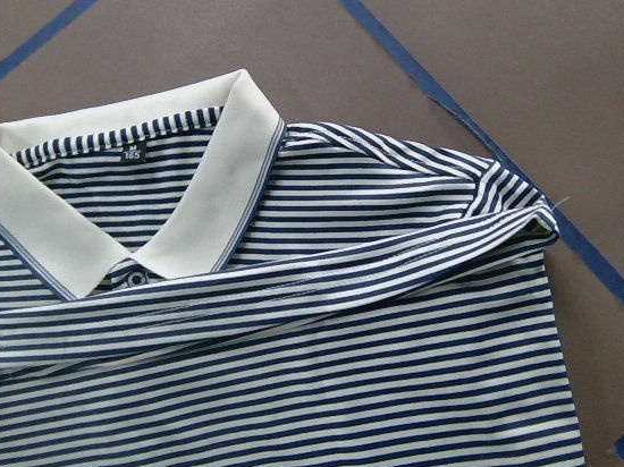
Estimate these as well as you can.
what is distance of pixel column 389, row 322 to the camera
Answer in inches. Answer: 11.2 inches
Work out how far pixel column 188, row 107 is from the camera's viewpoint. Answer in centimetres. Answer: 30.8 centimetres
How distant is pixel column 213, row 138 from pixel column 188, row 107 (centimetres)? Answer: 2.6 centimetres
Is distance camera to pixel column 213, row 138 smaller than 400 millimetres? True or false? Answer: true
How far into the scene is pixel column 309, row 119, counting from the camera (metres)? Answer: 0.312 metres
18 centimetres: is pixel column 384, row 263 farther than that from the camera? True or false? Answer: true
